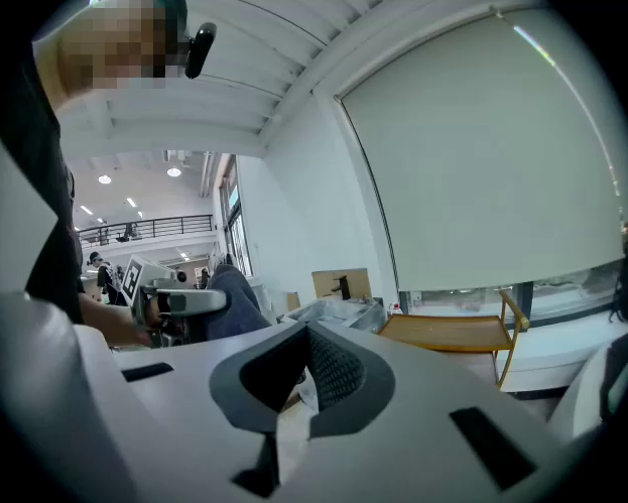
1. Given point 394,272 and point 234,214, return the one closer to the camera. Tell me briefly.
Point 394,272, by the look of it.
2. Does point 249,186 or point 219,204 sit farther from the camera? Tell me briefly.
Probably point 219,204.
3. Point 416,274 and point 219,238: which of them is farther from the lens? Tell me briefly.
Point 219,238.
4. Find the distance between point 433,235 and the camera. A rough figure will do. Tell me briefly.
Looks like 0.9 m.
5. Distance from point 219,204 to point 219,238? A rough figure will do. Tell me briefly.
Approximately 1.4 m.
